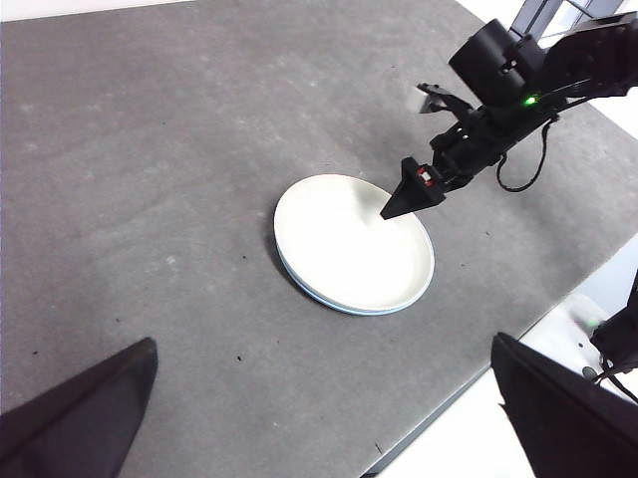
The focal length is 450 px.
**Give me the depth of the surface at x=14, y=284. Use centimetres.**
That's 44.0 centimetres.

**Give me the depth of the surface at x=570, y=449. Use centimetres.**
That's 8.8 centimetres.

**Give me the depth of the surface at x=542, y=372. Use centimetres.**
That's 9.7 centimetres.

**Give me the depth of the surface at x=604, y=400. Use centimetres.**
That's 8.5 centimetres.

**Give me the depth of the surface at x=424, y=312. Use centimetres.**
That's 53.8 centimetres.

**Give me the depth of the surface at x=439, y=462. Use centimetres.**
That's 43.8 centimetres.

